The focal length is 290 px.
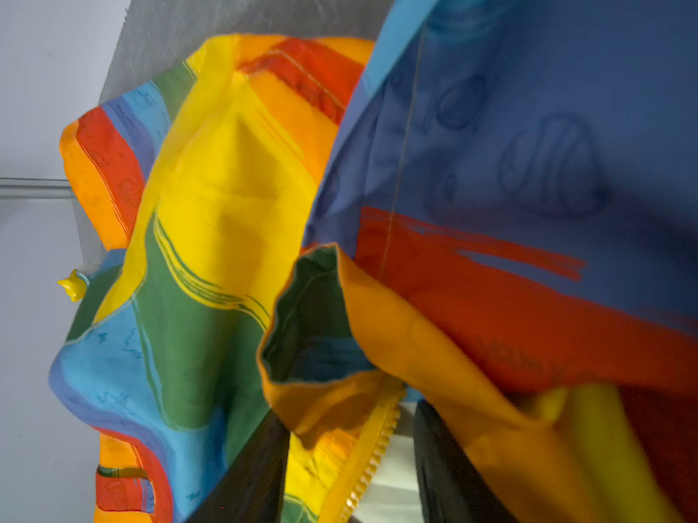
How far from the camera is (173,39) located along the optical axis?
202mm

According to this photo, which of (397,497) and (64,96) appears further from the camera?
(64,96)

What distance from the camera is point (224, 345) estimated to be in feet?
0.411

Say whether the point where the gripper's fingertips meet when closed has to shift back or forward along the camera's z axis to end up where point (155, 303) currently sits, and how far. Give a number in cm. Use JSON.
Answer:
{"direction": "forward", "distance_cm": 2.7}

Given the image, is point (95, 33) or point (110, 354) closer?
point (110, 354)

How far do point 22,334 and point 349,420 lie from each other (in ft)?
2.473

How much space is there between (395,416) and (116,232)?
339 mm

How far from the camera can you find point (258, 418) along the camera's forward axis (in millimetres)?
133

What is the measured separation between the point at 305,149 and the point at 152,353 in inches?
4.14

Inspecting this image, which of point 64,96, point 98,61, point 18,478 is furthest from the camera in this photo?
point 18,478

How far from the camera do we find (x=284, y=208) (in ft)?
0.342

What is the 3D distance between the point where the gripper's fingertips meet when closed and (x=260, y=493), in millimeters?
34

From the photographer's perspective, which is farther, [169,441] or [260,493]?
[169,441]

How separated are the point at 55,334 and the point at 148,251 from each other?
26.69 inches

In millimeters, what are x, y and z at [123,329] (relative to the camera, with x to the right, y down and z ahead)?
(-101, 29, 133)

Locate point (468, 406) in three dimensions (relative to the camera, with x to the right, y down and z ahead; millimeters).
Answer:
(29, 33, 73)

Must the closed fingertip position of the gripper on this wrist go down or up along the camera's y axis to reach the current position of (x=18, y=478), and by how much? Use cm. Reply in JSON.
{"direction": "down", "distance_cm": 30.2}

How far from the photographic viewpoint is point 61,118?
0.427 m

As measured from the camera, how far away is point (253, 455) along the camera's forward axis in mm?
71

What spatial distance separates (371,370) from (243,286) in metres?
0.060

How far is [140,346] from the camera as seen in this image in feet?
0.425

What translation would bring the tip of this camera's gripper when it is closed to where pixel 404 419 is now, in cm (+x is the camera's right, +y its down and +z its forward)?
(1.9, 0.2, 0.4)

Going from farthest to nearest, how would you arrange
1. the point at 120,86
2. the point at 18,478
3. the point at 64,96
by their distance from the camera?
the point at 18,478
the point at 64,96
the point at 120,86

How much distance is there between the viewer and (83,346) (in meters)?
0.137

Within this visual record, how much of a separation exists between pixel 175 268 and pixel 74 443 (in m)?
0.715

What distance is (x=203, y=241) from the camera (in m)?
0.107

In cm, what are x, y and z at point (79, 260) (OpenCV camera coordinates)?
(-56.1, -0.3, 61.1)
